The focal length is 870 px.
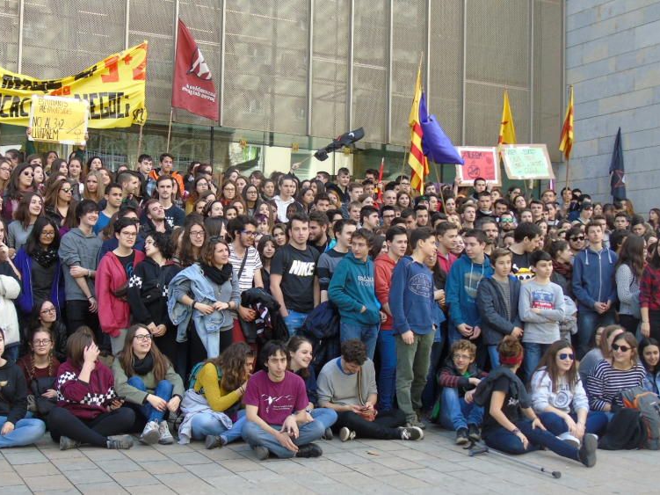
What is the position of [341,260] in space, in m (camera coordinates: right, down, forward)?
(0.12, 0.14, 8.99)

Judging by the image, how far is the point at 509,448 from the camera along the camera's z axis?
7958mm

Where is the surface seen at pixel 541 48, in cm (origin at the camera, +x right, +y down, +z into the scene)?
(549, -515, 2284)

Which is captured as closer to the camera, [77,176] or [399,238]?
[399,238]

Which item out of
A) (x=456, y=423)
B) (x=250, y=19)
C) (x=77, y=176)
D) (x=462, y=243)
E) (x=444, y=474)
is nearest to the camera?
(x=444, y=474)

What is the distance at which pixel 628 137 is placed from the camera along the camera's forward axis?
21324 millimetres

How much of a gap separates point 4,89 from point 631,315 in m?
11.2

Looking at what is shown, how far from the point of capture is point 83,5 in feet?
57.3

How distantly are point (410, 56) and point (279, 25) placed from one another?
11.6ft

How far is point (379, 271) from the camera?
30.9 ft

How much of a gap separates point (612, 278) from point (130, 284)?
19.9ft

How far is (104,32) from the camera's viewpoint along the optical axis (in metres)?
17.6

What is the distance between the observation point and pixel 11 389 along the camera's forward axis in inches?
298

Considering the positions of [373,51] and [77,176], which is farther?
[373,51]

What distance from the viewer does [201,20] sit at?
18.6 meters

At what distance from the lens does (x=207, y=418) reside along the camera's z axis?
787 centimetres

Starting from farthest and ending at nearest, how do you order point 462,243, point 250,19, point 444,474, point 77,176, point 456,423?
point 250,19 → point 77,176 → point 462,243 → point 456,423 → point 444,474

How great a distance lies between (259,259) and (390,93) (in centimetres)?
1218

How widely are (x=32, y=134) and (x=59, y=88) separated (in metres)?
2.21

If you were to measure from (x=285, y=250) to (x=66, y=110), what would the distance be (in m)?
6.72

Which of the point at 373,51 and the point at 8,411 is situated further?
the point at 373,51

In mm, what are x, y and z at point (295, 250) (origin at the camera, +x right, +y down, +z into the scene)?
(-372, 29, 9407)

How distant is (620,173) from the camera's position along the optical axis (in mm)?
20980
